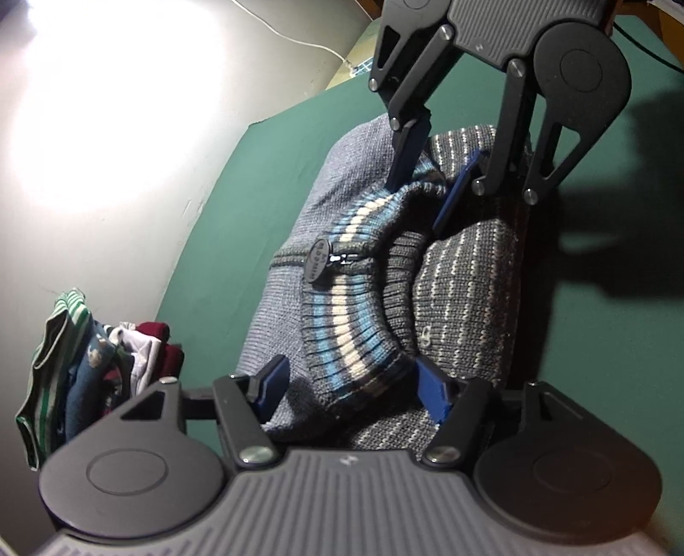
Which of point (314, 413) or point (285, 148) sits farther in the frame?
point (285, 148)

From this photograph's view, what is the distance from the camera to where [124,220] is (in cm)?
49.0

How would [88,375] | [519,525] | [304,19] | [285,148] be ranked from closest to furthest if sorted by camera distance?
[519,525] → [88,375] → [285,148] → [304,19]

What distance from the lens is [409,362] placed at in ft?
0.448

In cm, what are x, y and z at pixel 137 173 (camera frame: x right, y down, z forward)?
(-42.7, -22.5, 50.2)

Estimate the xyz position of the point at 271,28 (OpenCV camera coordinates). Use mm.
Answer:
(-239, -765, 691)

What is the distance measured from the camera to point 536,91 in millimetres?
97

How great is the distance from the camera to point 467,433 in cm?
6.7

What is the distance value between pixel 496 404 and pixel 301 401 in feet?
0.296

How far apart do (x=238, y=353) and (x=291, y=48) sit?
90.5 centimetres

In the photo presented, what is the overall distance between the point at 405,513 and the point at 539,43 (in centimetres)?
14.9

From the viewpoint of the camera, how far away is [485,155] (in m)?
0.130

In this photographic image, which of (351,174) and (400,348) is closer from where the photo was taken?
(400,348)

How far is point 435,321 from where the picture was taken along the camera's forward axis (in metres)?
0.148

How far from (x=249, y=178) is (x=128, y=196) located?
0.259 m

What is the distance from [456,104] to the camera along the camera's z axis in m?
0.265

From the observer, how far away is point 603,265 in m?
0.137

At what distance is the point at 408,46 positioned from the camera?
0.406ft

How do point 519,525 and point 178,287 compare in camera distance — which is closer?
point 519,525

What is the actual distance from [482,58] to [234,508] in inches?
6.45

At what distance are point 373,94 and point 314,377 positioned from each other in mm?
382

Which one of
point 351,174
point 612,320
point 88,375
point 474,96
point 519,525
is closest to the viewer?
point 519,525

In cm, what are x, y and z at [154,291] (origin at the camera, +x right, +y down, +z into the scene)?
(-38.7, 0.9, 54.1)
